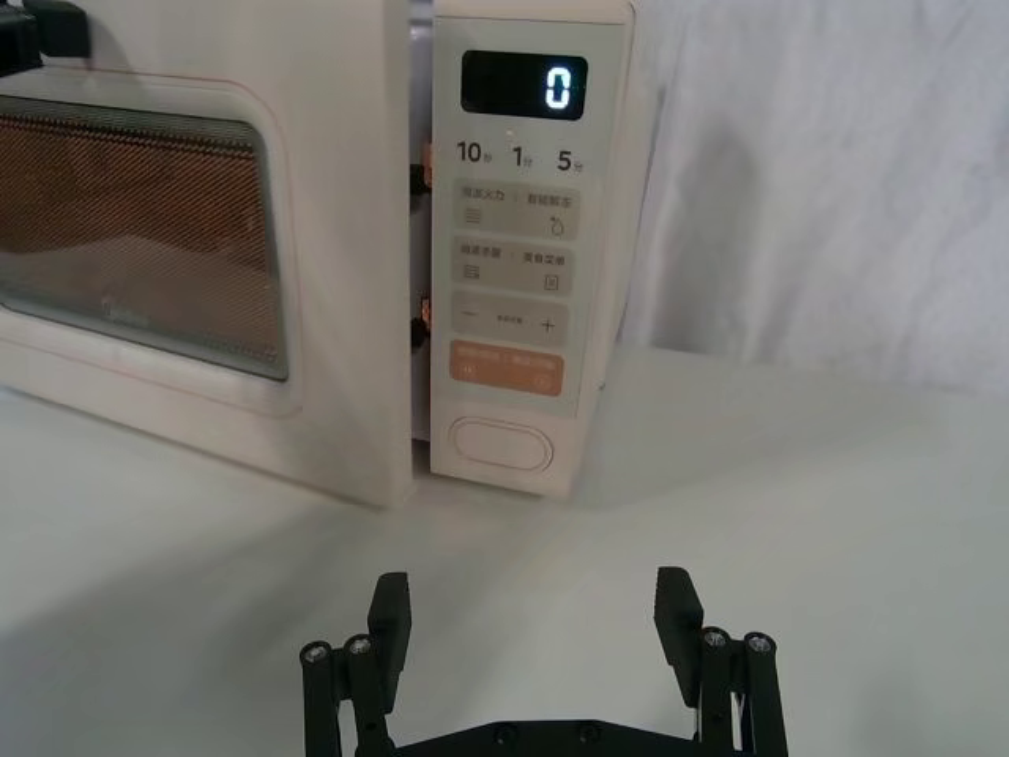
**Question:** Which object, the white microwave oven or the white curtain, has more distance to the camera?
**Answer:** The white curtain.

